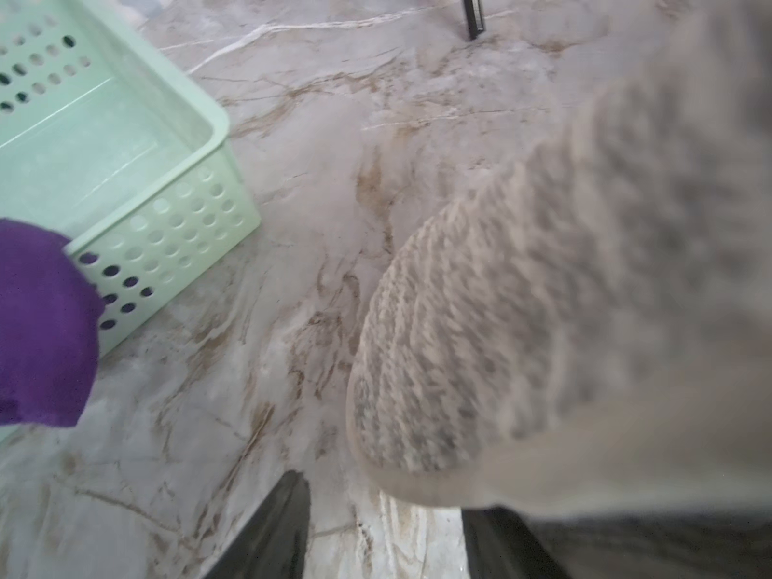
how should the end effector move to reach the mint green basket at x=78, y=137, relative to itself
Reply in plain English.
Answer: In the tool frame, the mint green basket at x=78, y=137 is offset from the fingertips by 10.8 in left, 3.0 in up and 10.0 in forward.
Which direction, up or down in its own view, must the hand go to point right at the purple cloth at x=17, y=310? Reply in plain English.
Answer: To point right at the purple cloth at x=17, y=310, the image-frame shift for the gripper is up.
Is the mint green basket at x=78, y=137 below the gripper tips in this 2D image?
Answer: No.
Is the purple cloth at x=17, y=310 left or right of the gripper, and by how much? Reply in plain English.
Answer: The sideways correction needed to align the end effector with the purple cloth at x=17, y=310 is 6.3 in left.
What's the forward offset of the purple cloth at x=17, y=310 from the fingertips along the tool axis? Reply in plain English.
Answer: The along-axis distance from the fingertips to the purple cloth at x=17, y=310 works out to 2.4 in.
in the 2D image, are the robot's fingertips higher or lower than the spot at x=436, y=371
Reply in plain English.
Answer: The robot's fingertips are lower in the 2D image.
